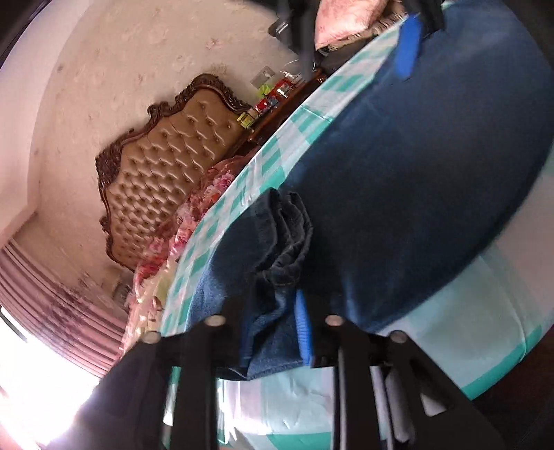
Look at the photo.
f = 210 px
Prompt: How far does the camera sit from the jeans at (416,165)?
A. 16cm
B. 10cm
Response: B. 10cm

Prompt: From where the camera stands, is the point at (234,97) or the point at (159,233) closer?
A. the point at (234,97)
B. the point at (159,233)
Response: A. the point at (234,97)

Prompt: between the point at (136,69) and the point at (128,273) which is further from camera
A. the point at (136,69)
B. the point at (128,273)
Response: B. the point at (128,273)

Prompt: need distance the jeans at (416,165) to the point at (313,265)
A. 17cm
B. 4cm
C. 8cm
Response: C. 8cm

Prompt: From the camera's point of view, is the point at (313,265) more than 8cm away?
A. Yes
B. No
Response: A. Yes

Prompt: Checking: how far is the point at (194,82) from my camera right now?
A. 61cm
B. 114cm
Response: B. 114cm

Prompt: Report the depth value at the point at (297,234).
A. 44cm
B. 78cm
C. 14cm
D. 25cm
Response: C. 14cm

